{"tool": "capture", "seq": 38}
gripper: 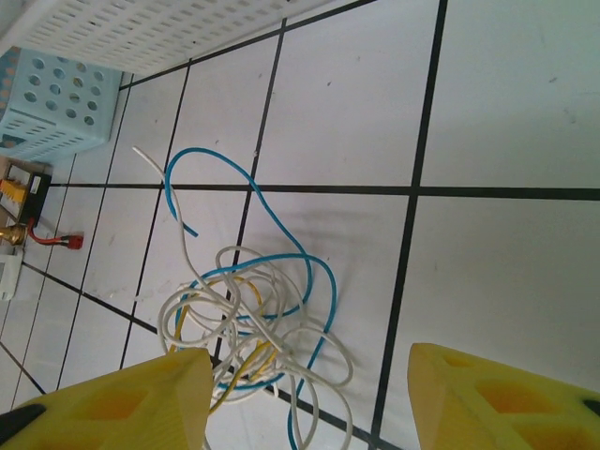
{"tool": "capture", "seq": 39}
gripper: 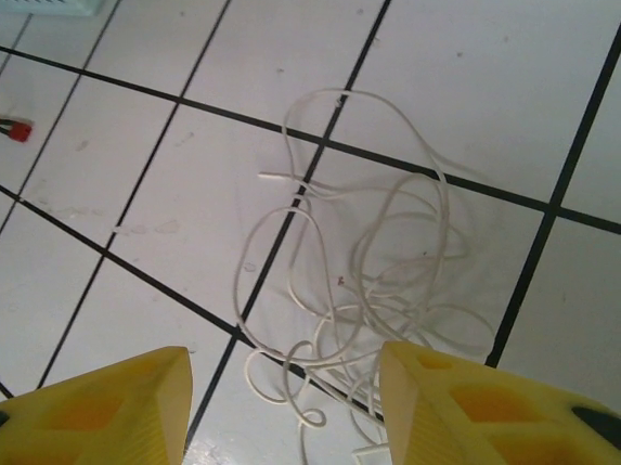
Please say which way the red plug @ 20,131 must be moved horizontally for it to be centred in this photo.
right
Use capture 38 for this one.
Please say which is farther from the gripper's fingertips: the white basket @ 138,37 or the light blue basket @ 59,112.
the light blue basket
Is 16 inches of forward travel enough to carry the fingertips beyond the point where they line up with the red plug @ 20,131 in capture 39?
yep
